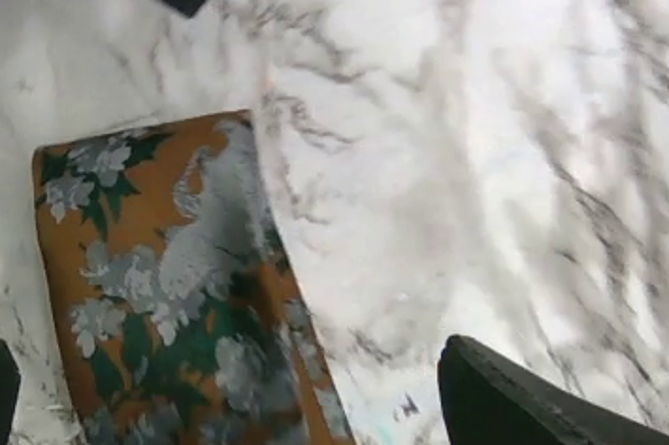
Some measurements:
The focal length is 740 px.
Does the fabric @ [172, 281] appear on the right-hand side relative to the gripper?

no

How far ahead of the fingertips is the fabric @ [172, 281], measured along the gripper's pointing direction?

around 1.5 inches

